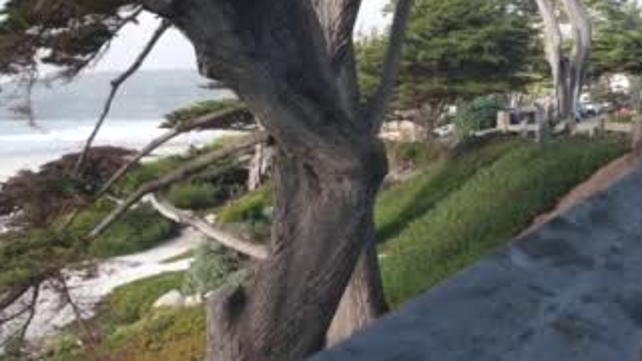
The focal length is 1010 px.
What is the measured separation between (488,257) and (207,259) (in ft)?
55.8

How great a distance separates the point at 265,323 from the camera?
7.00m

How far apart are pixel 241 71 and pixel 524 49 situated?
2649 centimetres

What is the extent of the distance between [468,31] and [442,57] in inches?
44.7

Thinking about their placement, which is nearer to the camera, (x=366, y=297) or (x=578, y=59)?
(x=366, y=297)

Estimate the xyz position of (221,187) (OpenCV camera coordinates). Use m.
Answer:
(-3.07, 0.21, 31.44)

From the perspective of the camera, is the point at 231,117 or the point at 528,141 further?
the point at 528,141

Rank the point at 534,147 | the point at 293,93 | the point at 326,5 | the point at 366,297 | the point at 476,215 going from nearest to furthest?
the point at 293,93 → the point at 326,5 → the point at 366,297 → the point at 476,215 → the point at 534,147

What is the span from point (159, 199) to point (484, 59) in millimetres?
21374

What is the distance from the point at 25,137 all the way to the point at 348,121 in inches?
2938

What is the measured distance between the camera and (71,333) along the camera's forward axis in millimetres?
11042

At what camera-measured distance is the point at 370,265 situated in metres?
9.36

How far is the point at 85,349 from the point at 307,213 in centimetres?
299

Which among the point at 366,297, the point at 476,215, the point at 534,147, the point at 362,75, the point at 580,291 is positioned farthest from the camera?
the point at 362,75

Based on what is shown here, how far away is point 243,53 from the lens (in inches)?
229

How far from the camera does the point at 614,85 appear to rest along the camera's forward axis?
190 ft

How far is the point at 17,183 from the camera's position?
857cm

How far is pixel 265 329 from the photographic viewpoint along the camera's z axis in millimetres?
6980

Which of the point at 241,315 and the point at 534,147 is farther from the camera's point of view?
the point at 534,147

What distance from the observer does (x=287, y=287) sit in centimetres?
697

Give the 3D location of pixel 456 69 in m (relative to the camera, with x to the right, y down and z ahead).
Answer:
(4.03, -3.31, 29.87)

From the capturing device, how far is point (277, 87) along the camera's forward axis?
603 cm

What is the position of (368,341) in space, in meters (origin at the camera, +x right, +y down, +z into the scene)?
(0.05, 0.16, 1.01)
